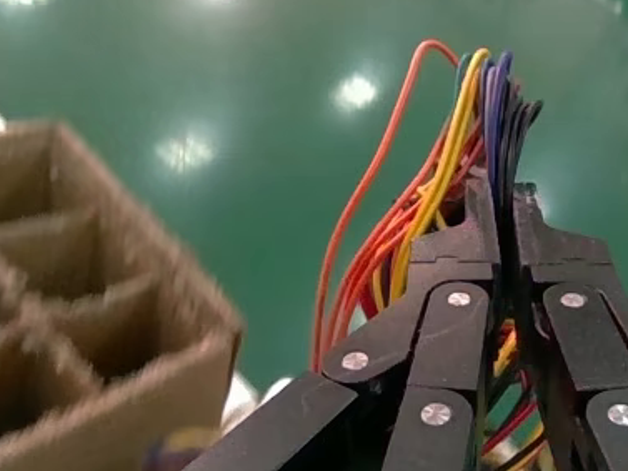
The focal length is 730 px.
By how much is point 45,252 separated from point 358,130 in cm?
190.0

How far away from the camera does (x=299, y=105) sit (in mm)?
2460

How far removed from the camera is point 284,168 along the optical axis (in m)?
2.210

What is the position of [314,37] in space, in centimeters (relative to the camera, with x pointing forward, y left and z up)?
(280.5, -0.6, 76.2)

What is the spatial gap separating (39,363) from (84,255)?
144 millimetres

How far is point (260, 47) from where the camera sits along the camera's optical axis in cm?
263.4

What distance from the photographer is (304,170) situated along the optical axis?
2230 mm

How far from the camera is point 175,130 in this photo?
2.184 meters

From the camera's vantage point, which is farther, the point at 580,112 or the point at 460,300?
the point at 580,112

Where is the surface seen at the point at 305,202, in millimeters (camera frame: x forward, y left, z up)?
(2139, 16, 97)

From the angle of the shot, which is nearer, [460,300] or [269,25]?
[460,300]

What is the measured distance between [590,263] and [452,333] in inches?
1.32

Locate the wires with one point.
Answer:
[463,122]

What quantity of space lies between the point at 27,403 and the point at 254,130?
5.829 ft

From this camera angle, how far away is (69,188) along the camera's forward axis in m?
0.664

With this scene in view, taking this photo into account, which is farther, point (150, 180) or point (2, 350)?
point (150, 180)

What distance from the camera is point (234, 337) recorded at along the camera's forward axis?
55.5 centimetres

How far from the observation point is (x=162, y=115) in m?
2.209
